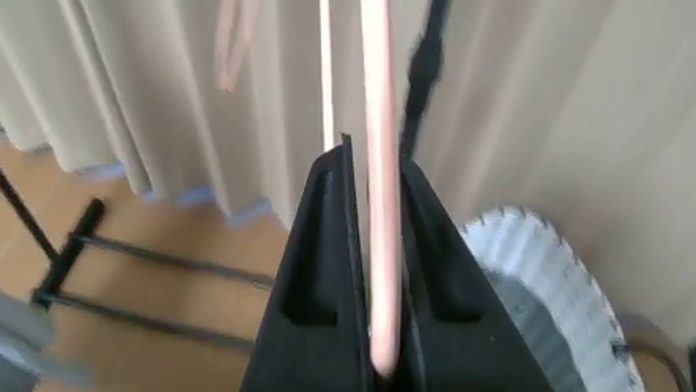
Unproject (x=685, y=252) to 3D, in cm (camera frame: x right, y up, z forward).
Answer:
(65.6, -11.0, 101.7)

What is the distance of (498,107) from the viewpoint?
2.928 feet

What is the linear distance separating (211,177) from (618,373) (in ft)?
2.91

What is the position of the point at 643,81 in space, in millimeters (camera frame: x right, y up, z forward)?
(452, 176, 795)

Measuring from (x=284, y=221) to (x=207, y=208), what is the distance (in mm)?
197

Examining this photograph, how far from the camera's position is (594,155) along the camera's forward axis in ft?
3.08

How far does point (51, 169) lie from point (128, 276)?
390mm

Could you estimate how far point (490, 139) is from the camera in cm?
95.3

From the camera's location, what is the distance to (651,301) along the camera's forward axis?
1.16 m

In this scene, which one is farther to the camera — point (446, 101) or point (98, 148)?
point (98, 148)

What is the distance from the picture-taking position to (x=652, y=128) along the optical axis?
2.840ft

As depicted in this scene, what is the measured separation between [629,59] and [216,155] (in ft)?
2.56

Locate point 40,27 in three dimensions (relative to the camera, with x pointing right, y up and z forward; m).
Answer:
(-0.552, 0.302, 0.883)

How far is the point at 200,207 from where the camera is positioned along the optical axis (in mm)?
1258

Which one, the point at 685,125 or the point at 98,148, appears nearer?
the point at 685,125

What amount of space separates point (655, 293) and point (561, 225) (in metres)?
0.27

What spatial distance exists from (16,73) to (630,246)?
1305 mm

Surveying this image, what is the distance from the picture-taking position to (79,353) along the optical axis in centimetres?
105.8

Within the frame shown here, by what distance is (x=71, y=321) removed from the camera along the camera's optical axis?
109.0 centimetres

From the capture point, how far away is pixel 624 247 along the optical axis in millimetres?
1079

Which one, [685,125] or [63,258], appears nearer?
[685,125]
